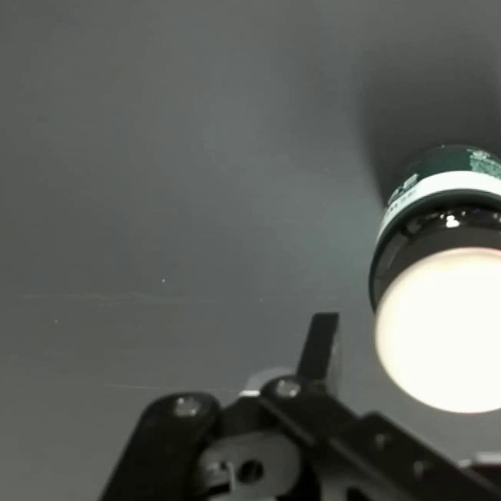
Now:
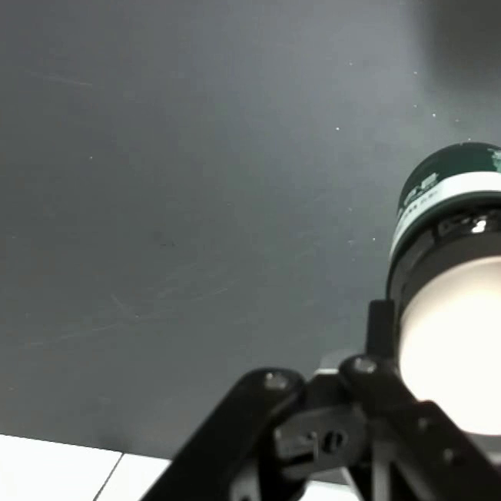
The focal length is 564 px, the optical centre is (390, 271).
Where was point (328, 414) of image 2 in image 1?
on the gripper
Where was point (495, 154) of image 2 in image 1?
moved
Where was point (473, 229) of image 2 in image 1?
moved
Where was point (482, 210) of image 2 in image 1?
moved
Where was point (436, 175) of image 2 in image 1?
moved
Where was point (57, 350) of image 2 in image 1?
out of view
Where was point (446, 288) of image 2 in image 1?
moved
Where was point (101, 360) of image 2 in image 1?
out of view
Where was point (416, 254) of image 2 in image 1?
moved
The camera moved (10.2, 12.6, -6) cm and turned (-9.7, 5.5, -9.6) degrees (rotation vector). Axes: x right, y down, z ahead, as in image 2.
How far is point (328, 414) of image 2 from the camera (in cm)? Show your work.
Same point in image 1: it moves with the camera, so can't triangulate
Estimated depth ~ 11.5 cm
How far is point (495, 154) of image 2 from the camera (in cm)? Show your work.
Same point in image 1: it moved, so can't triangulate
Estimated depth ~ 22.5 cm
